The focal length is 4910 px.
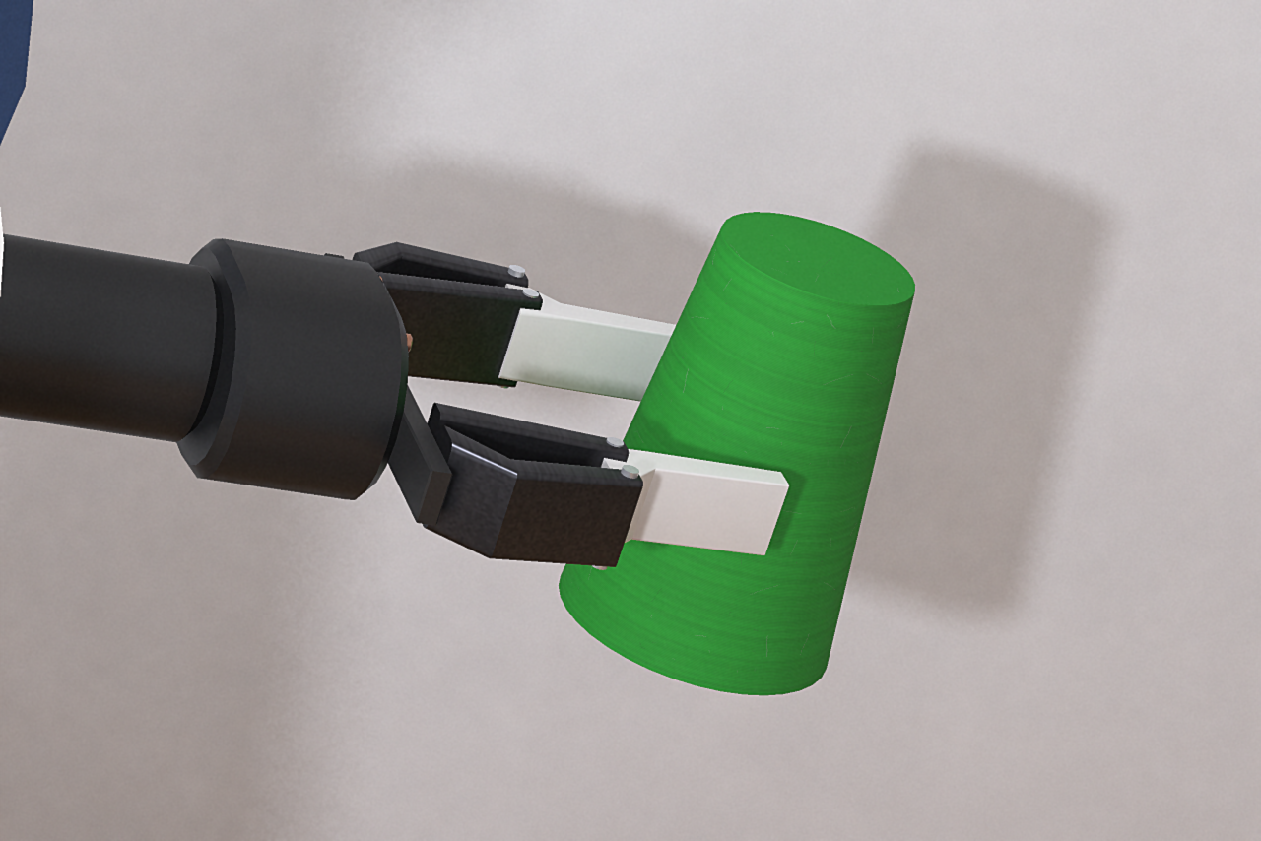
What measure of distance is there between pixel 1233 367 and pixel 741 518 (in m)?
0.323

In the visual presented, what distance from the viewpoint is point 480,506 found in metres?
1.228

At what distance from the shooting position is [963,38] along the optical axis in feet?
4.928

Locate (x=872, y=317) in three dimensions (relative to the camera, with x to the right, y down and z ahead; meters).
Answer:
(0.063, -0.027, 1.278)

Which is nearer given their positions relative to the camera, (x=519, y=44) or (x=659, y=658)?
(x=659, y=658)

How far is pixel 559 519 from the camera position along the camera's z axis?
4.048ft

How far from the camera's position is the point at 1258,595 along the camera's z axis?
62.15 inches

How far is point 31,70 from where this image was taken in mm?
1499

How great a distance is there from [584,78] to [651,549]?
24.9cm

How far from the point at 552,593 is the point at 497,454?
1.140ft

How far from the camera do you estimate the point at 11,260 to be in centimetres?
122.4

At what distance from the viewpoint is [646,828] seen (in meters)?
1.607

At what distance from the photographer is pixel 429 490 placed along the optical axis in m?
1.223

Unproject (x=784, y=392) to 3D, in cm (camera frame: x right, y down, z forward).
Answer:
(4.0, -0.7, 127.9)

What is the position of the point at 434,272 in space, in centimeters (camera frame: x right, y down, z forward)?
(-5.3, -4.0, 133.3)

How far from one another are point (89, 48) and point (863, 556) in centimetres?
29.6

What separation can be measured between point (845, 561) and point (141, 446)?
31.7 centimetres

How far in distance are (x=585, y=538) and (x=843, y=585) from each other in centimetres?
10.8

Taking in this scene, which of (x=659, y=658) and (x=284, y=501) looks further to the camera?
(x=284, y=501)

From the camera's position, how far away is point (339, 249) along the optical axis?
1.524 m
